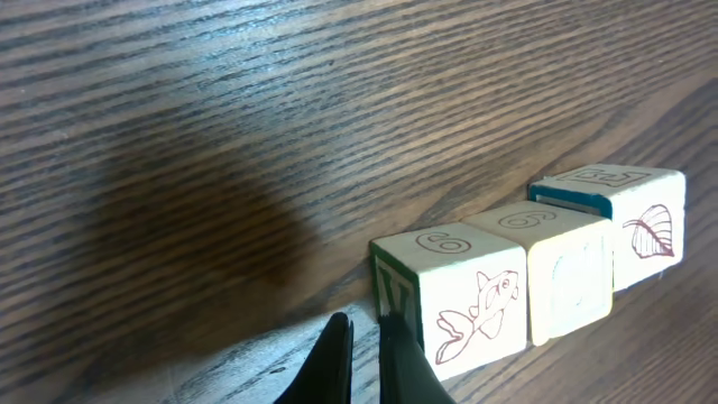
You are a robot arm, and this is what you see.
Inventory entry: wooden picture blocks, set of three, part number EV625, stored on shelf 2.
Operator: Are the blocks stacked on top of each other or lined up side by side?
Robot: The blocks are lined up side by side.
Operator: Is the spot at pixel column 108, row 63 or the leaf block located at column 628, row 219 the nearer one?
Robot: The spot at pixel column 108, row 63.
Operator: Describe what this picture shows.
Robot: Three small decorated blocks sit side by side on a dark, wood-grained surface, with dark gripper tips at the bottom edge.
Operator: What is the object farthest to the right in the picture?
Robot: A block with a leaf drawing
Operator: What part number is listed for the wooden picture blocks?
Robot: The part number listed is EV625.
